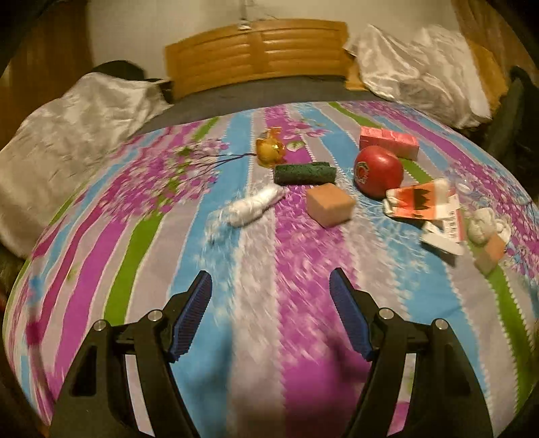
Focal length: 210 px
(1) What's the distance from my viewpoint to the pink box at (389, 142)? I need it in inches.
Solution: Looks like 14.0in.
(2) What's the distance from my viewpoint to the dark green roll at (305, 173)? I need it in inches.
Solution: Looks like 12.0in.
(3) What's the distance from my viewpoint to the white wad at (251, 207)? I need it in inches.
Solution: Looks like 10.3in.
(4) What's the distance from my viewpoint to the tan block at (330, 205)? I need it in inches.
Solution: Looks like 8.8in.
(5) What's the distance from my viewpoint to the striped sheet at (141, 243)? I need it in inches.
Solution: Looks like 10.2in.
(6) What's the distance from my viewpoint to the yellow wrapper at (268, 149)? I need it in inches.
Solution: Looks like 14.4in.
